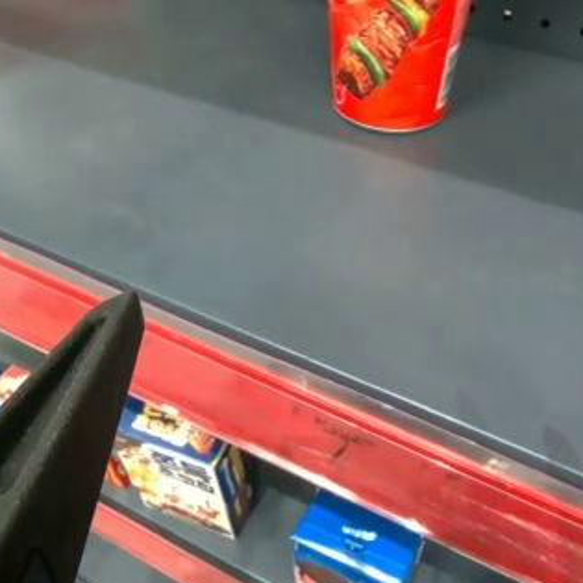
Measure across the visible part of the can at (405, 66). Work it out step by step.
True size ≈ 6.3 cm
Edges: (332, 66), (454, 66)
Size in the image = 454 - 332 = 122 px
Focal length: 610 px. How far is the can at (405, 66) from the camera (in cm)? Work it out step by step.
Distance from the camera = focal length * true size / size in the image = 610 * 6.3 / 122 = 31.5 cm
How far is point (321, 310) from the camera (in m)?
0.253
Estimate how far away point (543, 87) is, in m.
0.358
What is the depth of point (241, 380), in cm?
24.1
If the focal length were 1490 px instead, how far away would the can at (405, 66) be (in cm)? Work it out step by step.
Distance from the camera = focal length * true size / size in the image = 1490 * 6.3 / 122 = 76.9 cm
